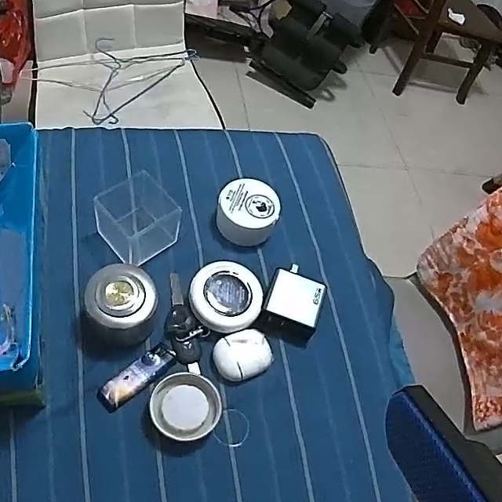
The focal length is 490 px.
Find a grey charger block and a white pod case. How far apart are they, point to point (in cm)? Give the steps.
Grey charger block: at (295, 315), depth ~ 46.7 cm
White pod case: at (241, 354), depth ~ 45.0 cm
Gap in the image plane ~ 6.5 cm
Depth gap = 46.7 - 45.0 = 1.7 cm
Straight-line distance = sqrt(gap in the image plane**2 + depth gap**2) = sqrt(6.5**2 + 1.7**2) = 6.7 cm
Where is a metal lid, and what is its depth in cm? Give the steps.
Location: (187, 408)
Edge pixels: (159, 433), (210, 382)
Span in the image = sqrt((210 - 159)**2 + (433 - 382)**2) = 72 px
Real span ~ 6.5 cm
Depth = focal length * real span / span in the image = 490 * 6.5 / 72 = 44.2 cm
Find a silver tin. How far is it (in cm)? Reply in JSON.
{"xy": [120, 315], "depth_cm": 42.9}
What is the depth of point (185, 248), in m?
0.529
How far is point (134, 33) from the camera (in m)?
1.167
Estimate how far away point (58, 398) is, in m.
0.429
